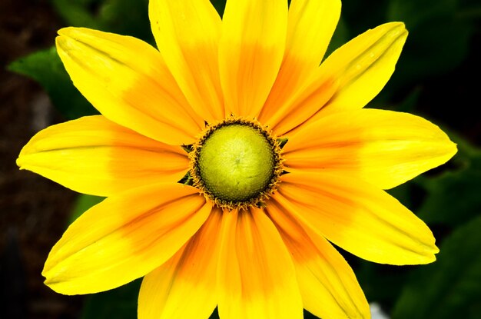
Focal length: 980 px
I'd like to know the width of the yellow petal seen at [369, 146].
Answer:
about 0.6 in
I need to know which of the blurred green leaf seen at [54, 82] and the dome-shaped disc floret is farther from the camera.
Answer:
the blurred green leaf
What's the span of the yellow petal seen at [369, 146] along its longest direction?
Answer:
about 1.4 in
